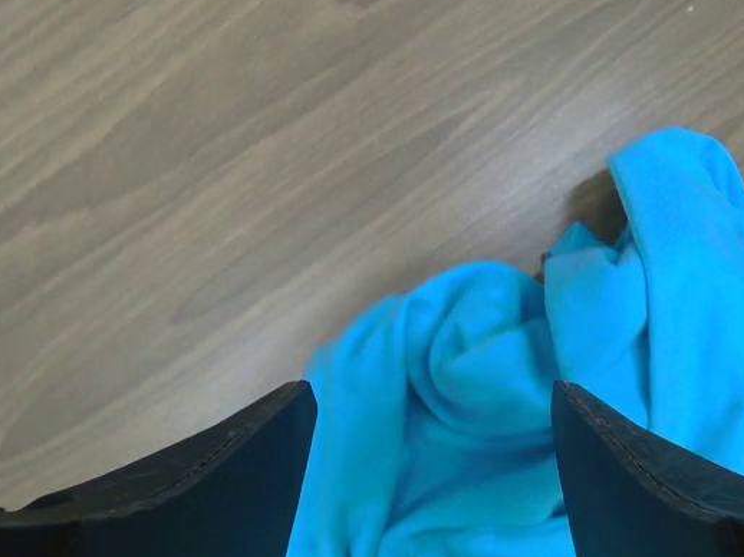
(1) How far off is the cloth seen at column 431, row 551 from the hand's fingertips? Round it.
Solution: 8 cm.
